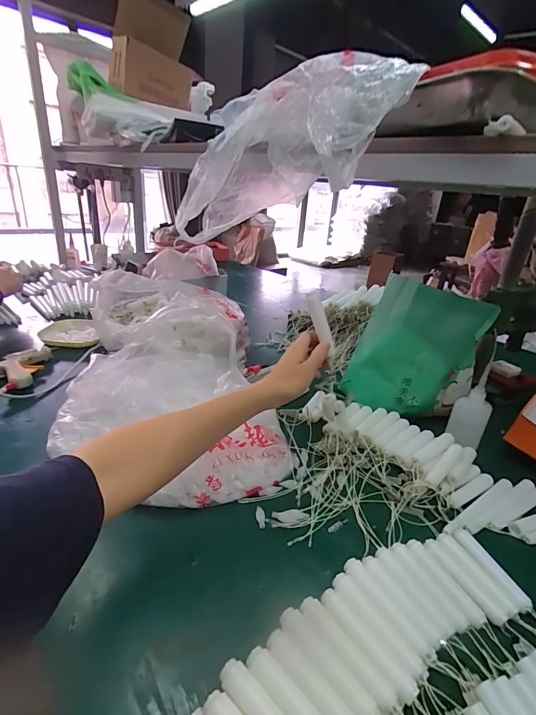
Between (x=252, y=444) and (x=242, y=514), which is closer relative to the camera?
(x=242, y=514)

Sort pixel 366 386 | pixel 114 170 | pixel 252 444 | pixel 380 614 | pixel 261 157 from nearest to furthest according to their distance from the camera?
pixel 380 614
pixel 252 444
pixel 261 157
pixel 366 386
pixel 114 170

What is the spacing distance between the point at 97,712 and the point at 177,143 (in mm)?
877

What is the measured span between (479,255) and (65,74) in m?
1.32

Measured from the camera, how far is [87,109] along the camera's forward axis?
3.010ft

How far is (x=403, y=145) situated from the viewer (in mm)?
404

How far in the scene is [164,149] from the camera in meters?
0.82

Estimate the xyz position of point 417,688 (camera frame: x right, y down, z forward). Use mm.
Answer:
(113, 249, 273)

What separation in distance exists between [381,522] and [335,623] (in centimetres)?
16.1

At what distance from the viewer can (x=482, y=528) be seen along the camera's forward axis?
434mm

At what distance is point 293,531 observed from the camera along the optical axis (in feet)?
1.38

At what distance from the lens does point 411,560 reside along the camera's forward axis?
15.14 inches

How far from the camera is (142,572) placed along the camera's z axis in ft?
1.21

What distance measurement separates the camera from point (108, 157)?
1.05 m

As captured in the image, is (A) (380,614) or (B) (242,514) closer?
(A) (380,614)

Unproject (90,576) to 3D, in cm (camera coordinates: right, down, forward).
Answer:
(-17.3, 21.4, 35.3)

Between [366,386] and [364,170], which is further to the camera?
[366,386]

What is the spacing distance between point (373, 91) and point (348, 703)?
539 mm

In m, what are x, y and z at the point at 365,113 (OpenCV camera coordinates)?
(0.103, -0.258, 0.383)

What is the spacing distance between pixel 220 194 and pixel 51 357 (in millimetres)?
499

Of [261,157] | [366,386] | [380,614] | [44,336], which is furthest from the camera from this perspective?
[44,336]

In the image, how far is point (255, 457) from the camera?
49.2 cm

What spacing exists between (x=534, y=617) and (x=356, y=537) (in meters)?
0.17
